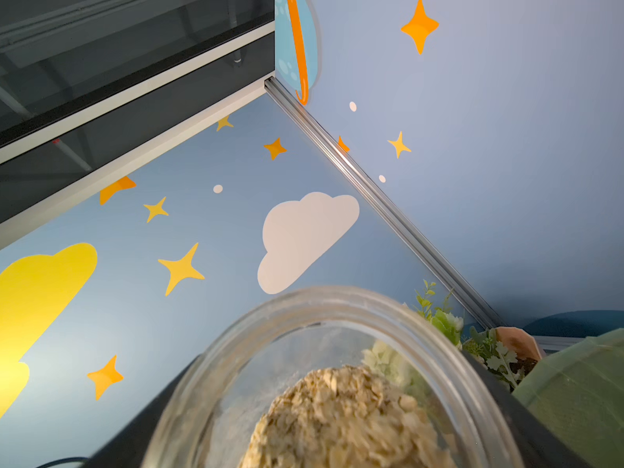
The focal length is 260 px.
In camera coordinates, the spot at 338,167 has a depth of 69.9 cm.
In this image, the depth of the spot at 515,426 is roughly 6.4 cm.
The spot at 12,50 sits 127.6 cm from the camera.
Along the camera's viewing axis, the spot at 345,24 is 46.8 cm out.
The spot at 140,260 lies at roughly 57.9 cm from the camera.
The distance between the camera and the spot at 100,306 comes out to 54.6 cm.
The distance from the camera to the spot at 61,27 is 135.3 cm.
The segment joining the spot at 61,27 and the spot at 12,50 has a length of 23.6 cm.
